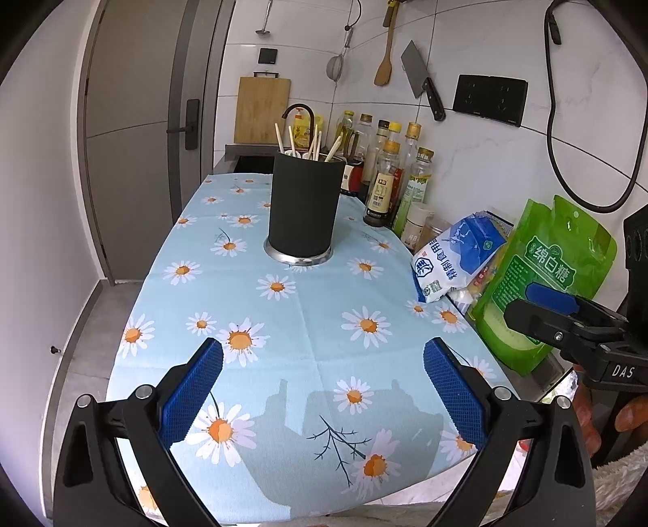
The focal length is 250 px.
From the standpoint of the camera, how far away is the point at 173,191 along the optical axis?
3.900 feet

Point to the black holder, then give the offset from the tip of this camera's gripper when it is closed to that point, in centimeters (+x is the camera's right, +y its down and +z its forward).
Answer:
(303,207), offset (-3.2, -12.6, 21.9)

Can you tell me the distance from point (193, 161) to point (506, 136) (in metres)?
1.370

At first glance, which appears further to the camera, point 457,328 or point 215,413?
point 457,328

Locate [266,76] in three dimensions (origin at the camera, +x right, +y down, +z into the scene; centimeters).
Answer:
(-29.5, -97.2, 94.9)

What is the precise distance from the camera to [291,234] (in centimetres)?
37.7

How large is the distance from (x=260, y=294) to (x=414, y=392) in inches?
8.90

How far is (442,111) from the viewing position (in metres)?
0.415

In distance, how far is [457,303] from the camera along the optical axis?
362 mm

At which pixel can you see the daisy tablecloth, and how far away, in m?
(308, 316), 0.306 m

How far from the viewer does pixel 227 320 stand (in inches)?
10.95

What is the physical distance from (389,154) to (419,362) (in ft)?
1.388

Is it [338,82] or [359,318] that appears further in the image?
[338,82]

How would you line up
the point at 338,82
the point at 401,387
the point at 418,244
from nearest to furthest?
the point at 401,387
the point at 418,244
the point at 338,82

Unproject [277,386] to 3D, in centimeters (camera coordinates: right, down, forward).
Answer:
(-4.7, 11.1, 22.0)

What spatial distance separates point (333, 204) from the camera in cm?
37.4

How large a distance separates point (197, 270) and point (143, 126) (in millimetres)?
1249

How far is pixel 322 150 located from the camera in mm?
1194

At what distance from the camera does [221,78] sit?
2.930ft
